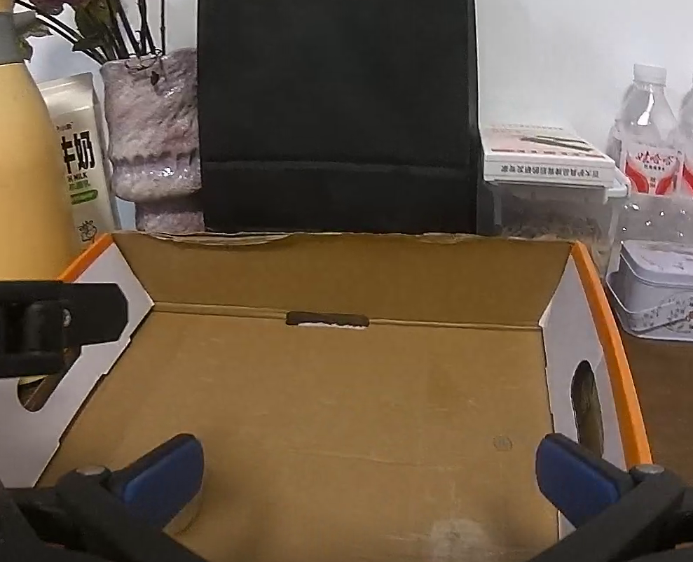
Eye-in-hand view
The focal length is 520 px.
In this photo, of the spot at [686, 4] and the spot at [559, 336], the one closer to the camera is the spot at [559, 336].
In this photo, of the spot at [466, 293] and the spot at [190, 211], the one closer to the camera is the spot at [466, 293].
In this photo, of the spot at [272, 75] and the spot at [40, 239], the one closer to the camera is the spot at [40, 239].
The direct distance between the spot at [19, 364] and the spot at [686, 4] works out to 569 mm.
